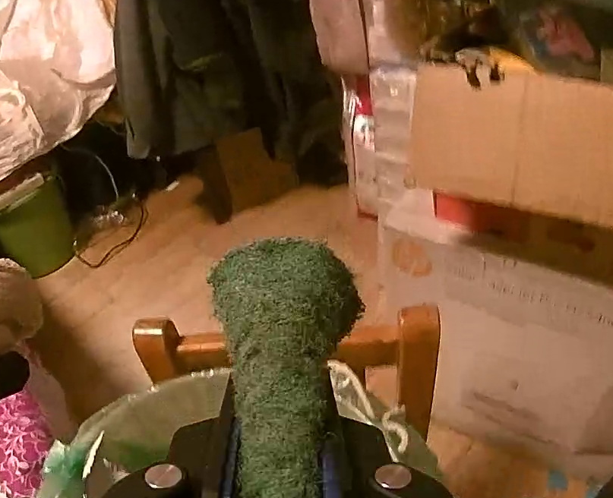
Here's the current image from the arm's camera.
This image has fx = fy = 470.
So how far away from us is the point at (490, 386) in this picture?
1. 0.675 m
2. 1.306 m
1
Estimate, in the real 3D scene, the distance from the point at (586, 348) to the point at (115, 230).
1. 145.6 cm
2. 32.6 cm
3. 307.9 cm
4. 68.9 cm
1
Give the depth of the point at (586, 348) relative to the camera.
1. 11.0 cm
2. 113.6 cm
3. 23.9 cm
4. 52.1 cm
4
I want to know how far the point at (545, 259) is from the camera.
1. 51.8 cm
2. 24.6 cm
1
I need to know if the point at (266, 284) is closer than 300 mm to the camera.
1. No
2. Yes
2
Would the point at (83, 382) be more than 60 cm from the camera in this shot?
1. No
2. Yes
2
